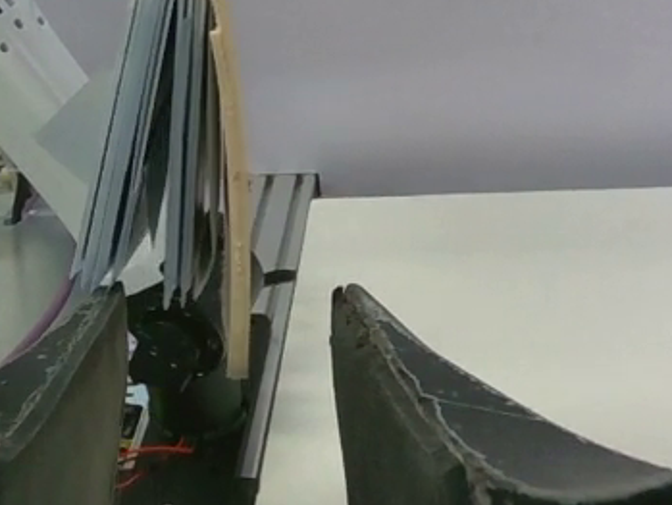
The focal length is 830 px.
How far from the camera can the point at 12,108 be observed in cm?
42.0

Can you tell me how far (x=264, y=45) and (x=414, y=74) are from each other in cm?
13.7

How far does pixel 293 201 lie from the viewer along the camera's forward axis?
30.98 inches

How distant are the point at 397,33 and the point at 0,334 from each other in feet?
1.396

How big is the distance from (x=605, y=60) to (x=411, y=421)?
699 millimetres

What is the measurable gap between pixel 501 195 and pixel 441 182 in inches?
2.86

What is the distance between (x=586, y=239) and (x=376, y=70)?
230 millimetres

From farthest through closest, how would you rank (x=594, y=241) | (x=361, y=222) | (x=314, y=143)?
(x=314, y=143) > (x=361, y=222) > (x=594, y=241)

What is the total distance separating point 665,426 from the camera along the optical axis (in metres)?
0.548

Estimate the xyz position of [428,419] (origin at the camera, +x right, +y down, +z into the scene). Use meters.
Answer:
(0.009, 0.017, 0.088)

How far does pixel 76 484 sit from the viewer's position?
0.091 m

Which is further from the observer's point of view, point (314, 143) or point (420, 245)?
point (314, 143)

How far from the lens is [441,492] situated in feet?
0.217

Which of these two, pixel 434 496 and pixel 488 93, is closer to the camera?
pixel 434 496

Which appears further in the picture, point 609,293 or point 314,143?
point 314,143

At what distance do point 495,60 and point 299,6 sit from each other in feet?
0.580

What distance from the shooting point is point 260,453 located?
1.818 ft

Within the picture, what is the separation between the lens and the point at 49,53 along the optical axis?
1.402 ft

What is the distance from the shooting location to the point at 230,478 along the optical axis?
1.741ft

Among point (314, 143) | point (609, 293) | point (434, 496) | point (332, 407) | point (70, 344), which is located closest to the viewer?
point (434, 496)

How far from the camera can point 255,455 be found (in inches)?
21.72

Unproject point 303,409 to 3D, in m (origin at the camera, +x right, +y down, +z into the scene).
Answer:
(-0.024, 0.107, 0.582)

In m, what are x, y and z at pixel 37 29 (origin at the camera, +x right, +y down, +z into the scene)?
(-0.160, -0.119, 0.425)
